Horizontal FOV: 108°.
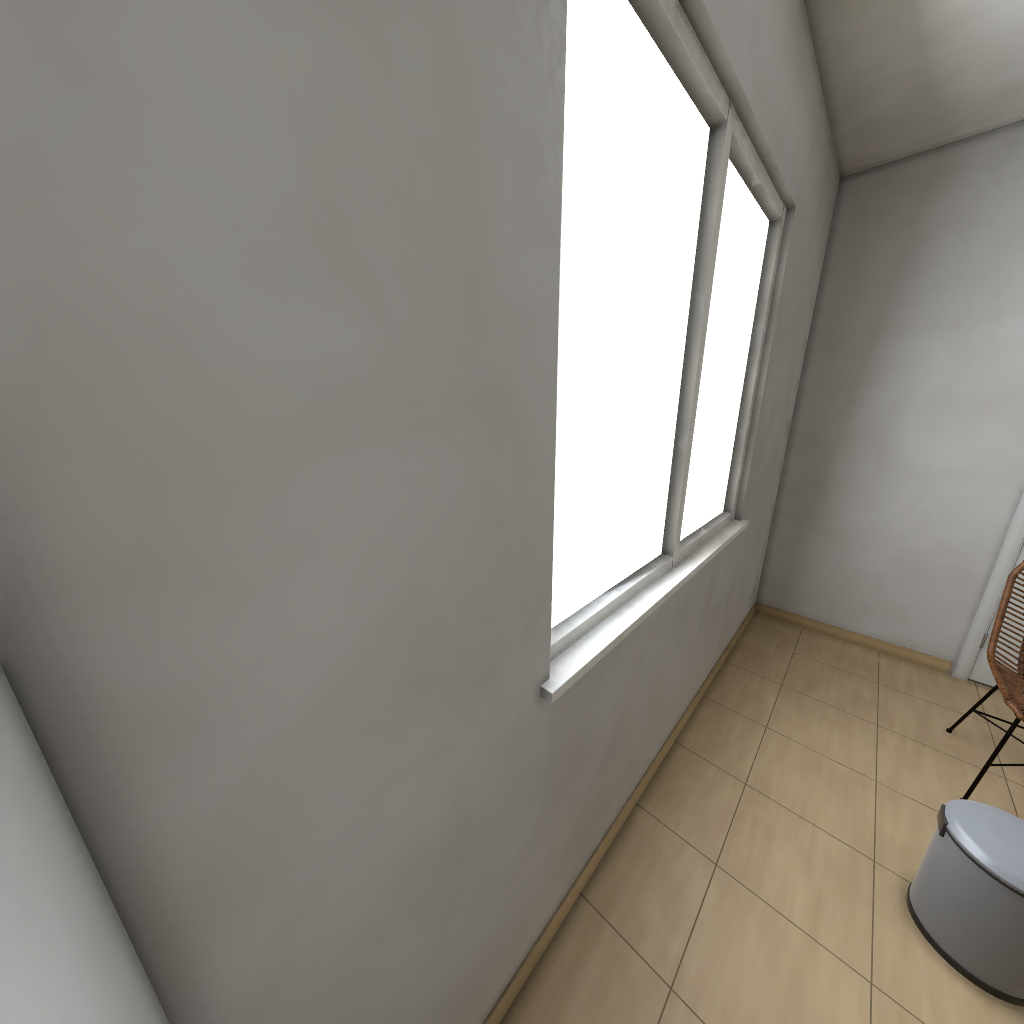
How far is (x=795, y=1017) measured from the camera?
0.907m

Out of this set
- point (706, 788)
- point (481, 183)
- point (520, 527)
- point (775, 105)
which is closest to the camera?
point (481, 183)

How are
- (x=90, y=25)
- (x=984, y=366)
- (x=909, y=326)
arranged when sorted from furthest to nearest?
1. (x=909, y=326)
2. (x=984, y=366)
3. (x=90, y=25)

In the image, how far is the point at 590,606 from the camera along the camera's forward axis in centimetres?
97.2

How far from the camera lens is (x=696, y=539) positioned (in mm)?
1447

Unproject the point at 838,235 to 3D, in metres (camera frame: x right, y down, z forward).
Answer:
(1.774, -1.502, 1.995)

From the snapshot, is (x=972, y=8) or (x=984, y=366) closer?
(x=972, y=8)

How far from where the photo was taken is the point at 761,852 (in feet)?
4.069

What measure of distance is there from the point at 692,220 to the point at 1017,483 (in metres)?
2.164

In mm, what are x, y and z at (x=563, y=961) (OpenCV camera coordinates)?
(140, 1225, 1001)

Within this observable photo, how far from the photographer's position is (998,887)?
2.928 ft

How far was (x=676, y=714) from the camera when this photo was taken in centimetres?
161.8

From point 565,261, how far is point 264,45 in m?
0.500

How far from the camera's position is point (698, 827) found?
4.314 ft

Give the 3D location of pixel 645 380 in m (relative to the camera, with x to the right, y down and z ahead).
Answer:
(0.359, -0.353, 0.987)

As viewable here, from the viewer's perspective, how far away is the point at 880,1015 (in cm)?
90.9

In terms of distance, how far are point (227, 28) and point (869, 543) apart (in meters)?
3.039

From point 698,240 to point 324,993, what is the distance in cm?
171.9

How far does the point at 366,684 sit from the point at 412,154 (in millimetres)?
594

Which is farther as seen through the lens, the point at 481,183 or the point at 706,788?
the point at 706,788

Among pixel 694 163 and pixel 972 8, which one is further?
pixel 972 8

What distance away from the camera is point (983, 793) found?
1421mm

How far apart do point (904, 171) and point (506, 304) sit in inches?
106.37
